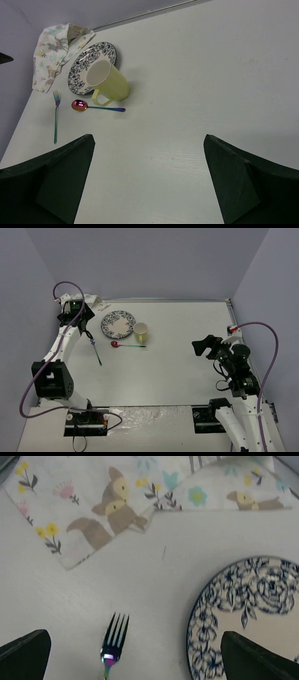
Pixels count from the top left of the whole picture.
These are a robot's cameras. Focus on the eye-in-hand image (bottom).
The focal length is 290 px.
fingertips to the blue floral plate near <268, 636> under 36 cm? Yes
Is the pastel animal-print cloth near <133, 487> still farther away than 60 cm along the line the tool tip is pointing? No
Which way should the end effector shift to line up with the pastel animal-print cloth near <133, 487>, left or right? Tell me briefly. Measured against the claw, the pastel animal-print cloth near <133, 487> lies left.
